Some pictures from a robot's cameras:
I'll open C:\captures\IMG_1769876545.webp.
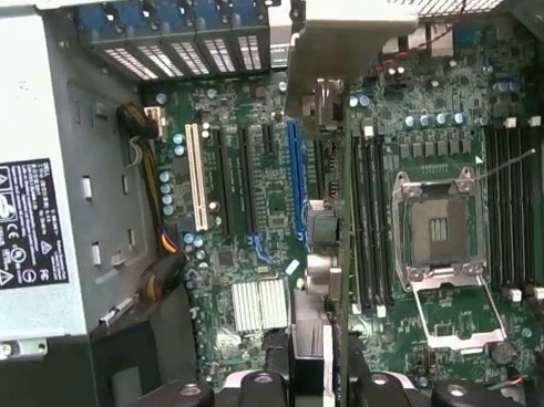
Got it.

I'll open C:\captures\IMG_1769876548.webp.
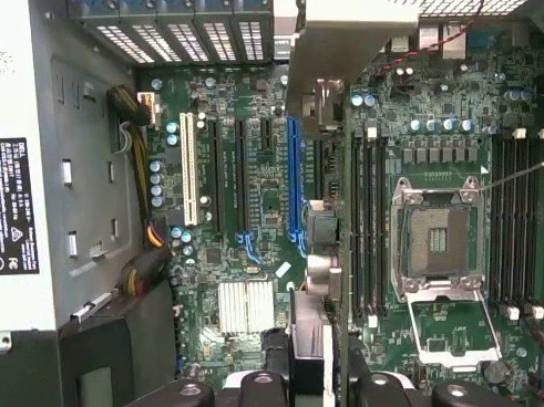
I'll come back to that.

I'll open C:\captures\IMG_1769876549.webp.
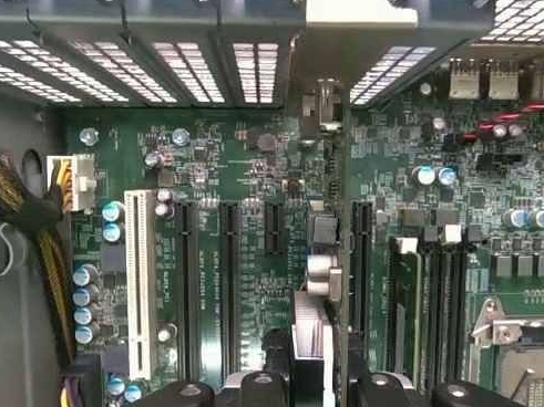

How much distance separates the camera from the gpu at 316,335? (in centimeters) 12.4
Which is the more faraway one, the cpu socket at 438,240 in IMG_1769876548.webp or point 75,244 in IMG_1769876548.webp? cpu socket at 438,240 in IMG_1769876548.webp
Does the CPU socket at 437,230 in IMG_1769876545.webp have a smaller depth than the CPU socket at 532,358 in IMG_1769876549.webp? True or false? False
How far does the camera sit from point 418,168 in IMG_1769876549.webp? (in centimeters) 20.3
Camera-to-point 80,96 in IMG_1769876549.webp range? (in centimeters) 17.8
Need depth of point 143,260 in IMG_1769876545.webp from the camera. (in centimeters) 33.1
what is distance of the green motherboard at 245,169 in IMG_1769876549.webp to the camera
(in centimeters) 20.5
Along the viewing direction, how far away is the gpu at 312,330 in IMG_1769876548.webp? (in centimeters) 12.8
